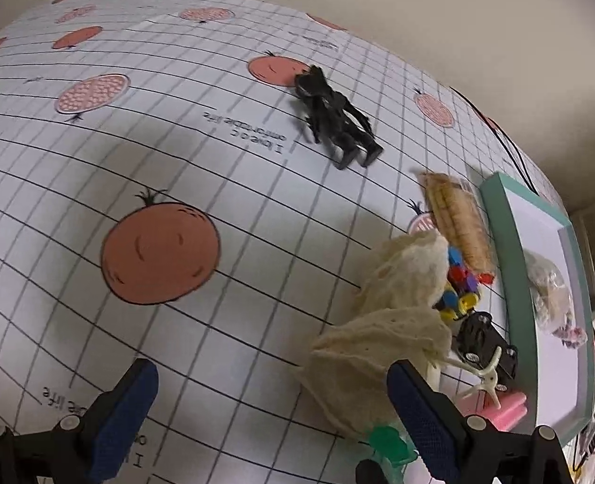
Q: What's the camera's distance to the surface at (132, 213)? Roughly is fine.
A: Roughly 0.15 m from the viewpoint.
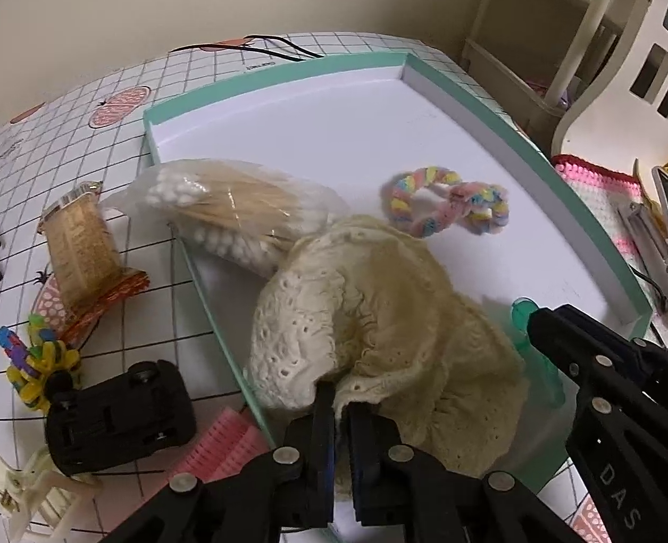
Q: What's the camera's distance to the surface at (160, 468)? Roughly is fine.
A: Roughly 0.11 m from the viewpoint.
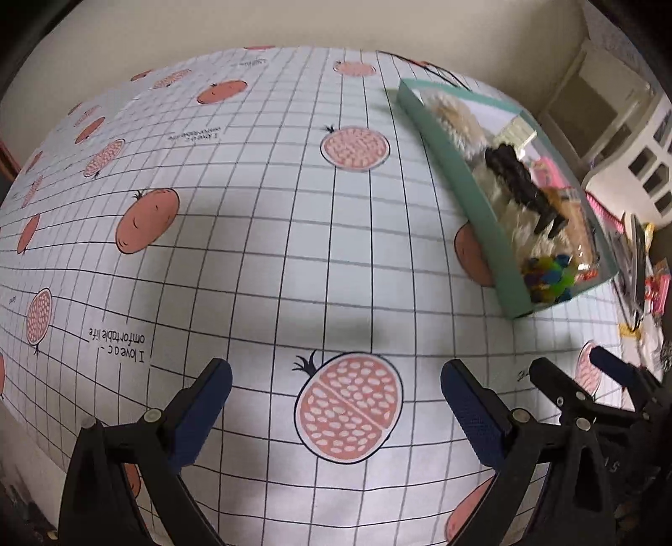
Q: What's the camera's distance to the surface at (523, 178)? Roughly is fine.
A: Roughly 0.15 m from the viewpoint.
